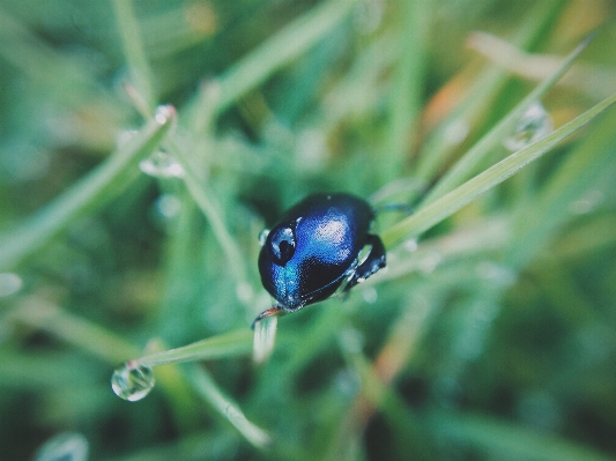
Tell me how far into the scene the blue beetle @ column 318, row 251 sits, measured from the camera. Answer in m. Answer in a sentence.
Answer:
I'd estimate 0.032 m.
